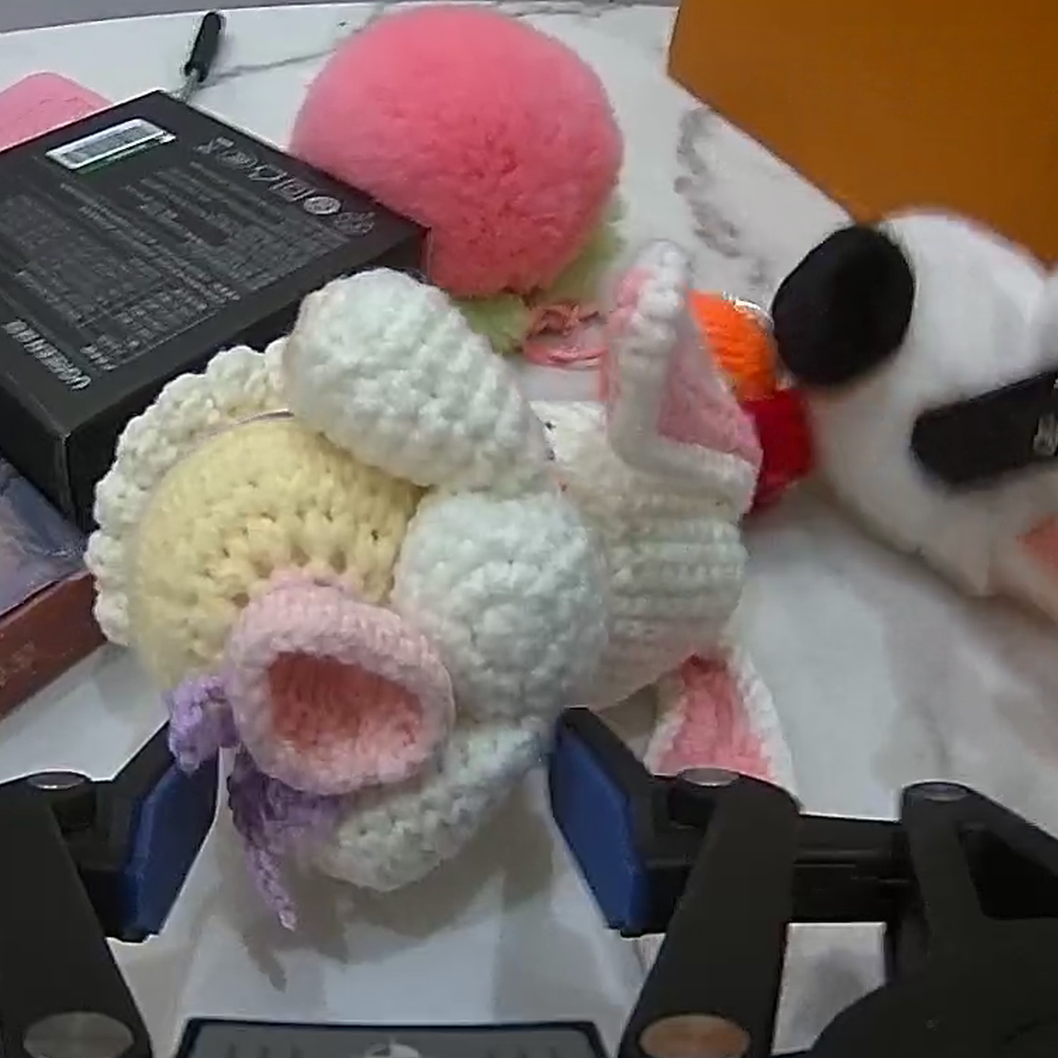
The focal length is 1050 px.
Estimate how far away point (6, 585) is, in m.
0.17
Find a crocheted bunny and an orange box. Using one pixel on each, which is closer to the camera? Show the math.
Crocheted bunny: pixel (372, 564), depth ≈ 12.5 cm
Orange box: pixel (912, 31), depth ≈ 29.7 cm
Depths: 12.5 < 29.7
Answer: crocheted bunny
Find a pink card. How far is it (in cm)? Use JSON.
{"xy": [51, 94], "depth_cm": 30.9}
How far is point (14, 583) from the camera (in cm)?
17.5
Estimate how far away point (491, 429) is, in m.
0.12
